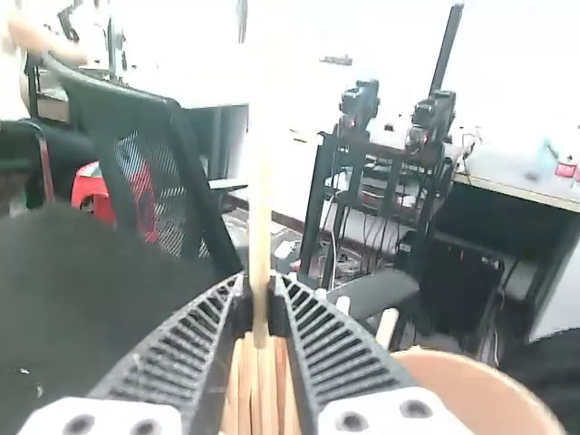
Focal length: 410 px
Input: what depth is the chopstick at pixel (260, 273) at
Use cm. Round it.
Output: around 13 centimetres
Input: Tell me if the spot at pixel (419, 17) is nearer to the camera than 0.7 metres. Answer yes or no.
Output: no
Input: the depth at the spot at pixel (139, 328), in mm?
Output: around 439 millimetres
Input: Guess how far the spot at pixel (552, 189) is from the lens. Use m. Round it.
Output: around 1.34 metres
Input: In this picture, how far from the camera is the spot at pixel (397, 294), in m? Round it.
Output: around 0.67 metres
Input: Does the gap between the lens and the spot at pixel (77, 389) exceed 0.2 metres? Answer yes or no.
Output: yes
